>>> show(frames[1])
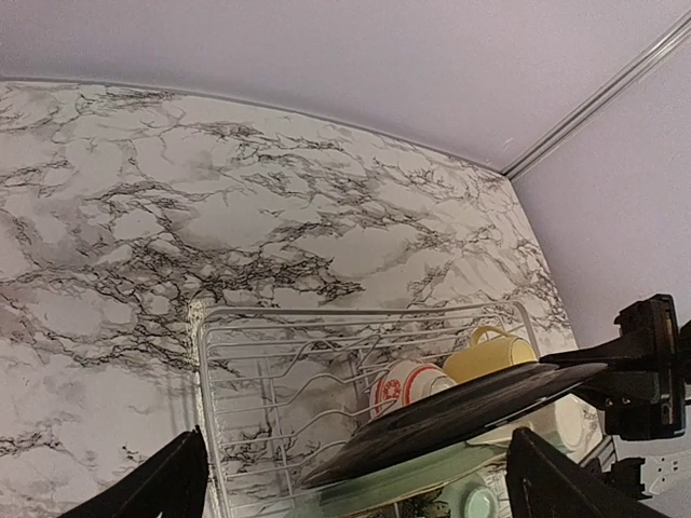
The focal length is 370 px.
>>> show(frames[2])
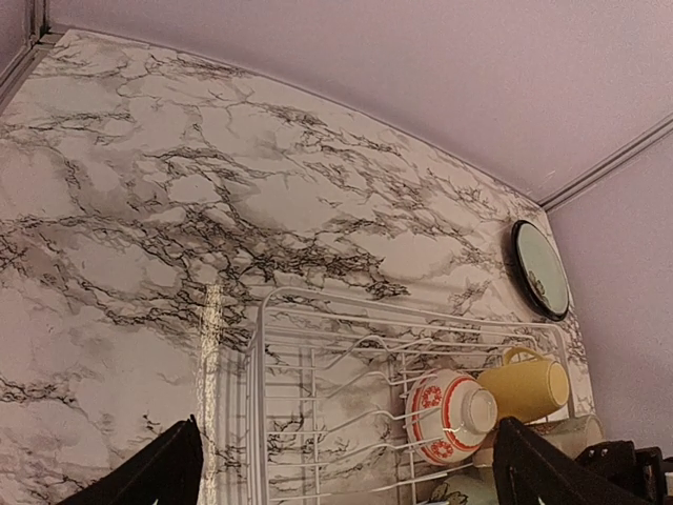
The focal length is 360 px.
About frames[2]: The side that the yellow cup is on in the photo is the right.
